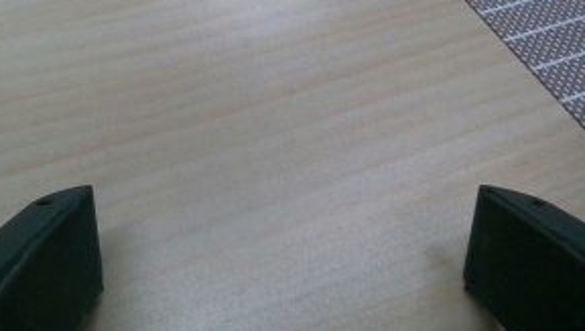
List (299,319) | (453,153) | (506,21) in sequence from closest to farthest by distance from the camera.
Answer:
(299,319) → (453,153) → (506,21)

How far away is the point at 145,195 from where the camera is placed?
0.108 m

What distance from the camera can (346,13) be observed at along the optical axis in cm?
14.7

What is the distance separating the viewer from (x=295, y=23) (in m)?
0.143

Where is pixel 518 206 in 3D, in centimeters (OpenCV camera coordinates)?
(3.9, 0.7, 8.0)

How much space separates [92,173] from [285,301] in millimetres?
59

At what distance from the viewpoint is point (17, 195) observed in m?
0.104

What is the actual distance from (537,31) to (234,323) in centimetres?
13.1

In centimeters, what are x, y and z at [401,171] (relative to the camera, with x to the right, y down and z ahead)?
(2.8, 0.2, 11.9)

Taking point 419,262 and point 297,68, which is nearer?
point 419,262

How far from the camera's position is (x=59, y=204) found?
74 millimetres

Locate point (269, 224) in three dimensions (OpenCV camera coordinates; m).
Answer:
(-0.006, 0.014, 0.107)

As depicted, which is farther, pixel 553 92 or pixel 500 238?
pixel 553 92

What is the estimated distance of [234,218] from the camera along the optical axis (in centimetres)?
10.7

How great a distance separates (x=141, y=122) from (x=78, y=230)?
0.050 m

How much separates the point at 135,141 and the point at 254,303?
5.4 centimetres

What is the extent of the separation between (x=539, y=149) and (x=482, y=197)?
0.170 ft

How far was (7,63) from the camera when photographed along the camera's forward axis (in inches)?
4.88

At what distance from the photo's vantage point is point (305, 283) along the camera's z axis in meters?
0.101

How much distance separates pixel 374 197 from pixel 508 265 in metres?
0.039

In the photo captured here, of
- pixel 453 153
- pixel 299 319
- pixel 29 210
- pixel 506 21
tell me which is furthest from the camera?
pixel 506 21

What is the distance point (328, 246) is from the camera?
0.348 ft

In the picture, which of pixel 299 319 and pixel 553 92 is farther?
pixel 553 92
